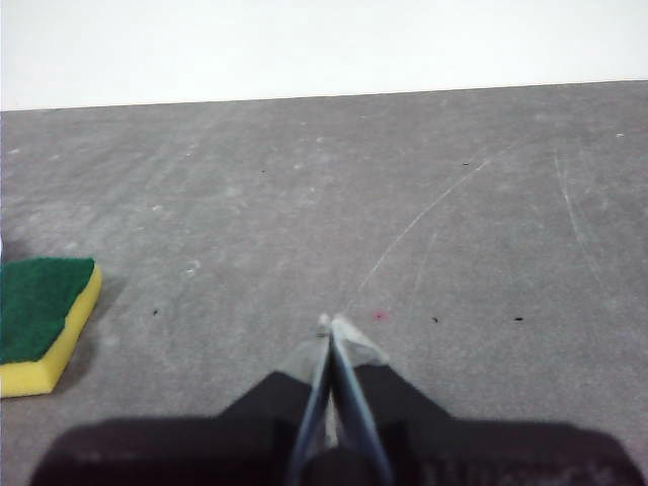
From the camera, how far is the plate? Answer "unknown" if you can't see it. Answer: unknown
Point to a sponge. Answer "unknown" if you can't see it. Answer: [39, 322]
